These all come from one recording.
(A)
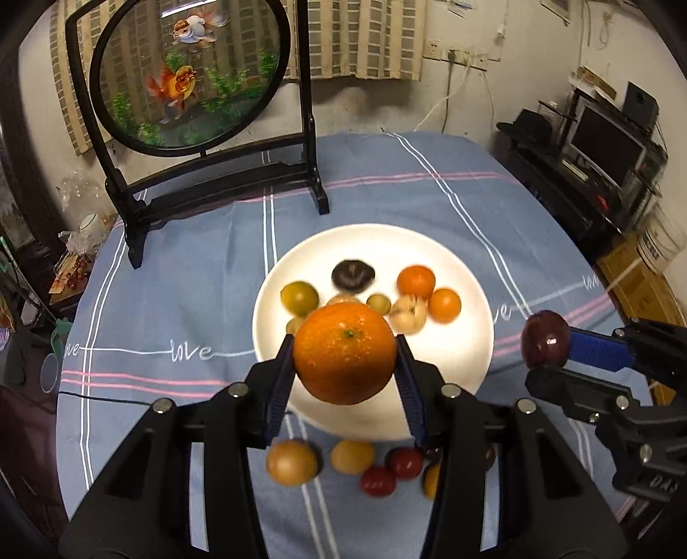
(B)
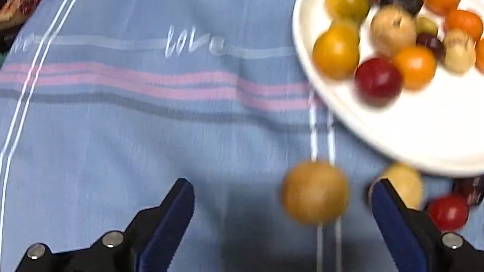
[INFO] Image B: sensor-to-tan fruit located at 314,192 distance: 0.171 m
